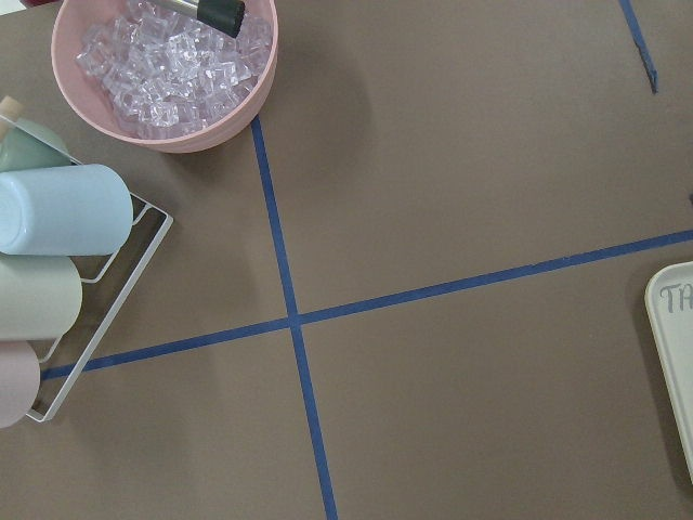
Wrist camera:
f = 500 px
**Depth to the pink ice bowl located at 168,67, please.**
18.4 in.

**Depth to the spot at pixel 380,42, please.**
20.7 in.

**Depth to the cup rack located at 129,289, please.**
19.4 in.

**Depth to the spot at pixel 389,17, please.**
20.9 in.

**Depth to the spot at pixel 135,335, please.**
19.2 in.

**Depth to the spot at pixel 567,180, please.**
19.4 in.

